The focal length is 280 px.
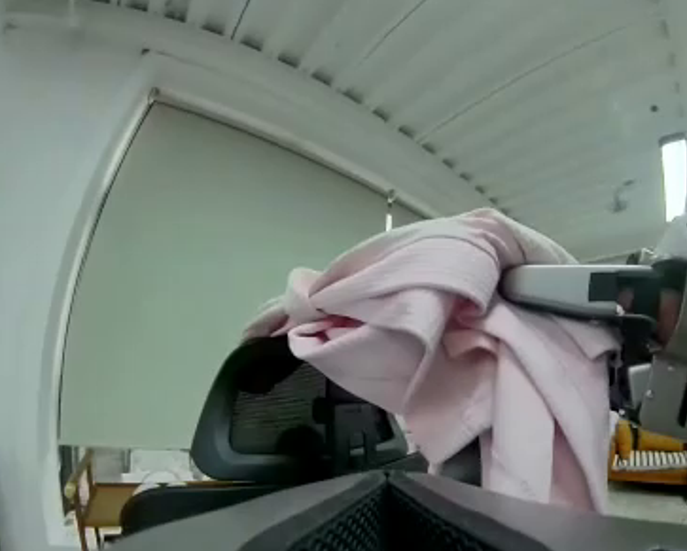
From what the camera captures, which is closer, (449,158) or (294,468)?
(294,468)

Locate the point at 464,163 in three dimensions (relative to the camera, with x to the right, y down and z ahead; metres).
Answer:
(1.036, -1.023, 2.371)

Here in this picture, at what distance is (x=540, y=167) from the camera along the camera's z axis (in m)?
2.197

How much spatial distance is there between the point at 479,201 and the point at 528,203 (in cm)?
59.0

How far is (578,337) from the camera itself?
0.150m

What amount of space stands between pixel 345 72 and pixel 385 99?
331mm

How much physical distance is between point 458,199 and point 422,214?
1.215 feet

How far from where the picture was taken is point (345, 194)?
2118 millimetres

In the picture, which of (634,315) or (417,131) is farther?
(417,131)

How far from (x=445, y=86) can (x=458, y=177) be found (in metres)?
0.955

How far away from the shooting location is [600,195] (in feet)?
7.373

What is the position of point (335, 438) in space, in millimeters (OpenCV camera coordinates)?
(-13, 192, 305)

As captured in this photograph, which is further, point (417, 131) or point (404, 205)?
point (404, 205)

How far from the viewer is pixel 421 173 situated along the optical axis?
226.8cm

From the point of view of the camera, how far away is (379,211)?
7.435ft

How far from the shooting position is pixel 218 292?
4.856 ft

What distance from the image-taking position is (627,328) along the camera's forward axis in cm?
13.4
